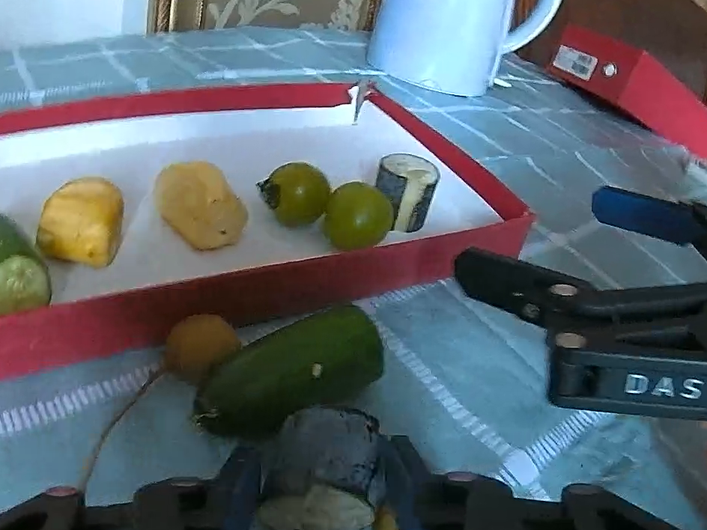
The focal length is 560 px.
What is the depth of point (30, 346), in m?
0.181
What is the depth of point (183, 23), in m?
0.652
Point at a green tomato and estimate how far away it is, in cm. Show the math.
Pixel: (296, 192)
Edge pixels: (279, 166), (316, 219)
Span in pixels = √((316 − 279)² + (219 − 166)²) = 65 px
Physical span ≈ 3.4 cm
Depth = focal length × physical span / span in pixels = 560 × 3.4 / 65 = 29.3 cm
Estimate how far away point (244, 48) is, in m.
0.576
